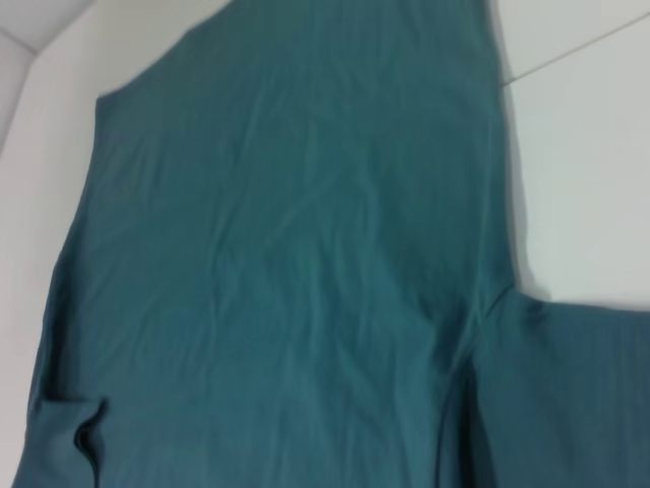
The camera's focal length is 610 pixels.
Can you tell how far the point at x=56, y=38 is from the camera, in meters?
1.061
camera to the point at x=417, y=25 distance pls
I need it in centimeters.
45.3
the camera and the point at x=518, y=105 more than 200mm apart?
yes
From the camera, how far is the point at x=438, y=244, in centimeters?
35.6
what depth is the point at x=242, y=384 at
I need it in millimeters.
416
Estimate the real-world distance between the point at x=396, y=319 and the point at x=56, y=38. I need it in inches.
37.7
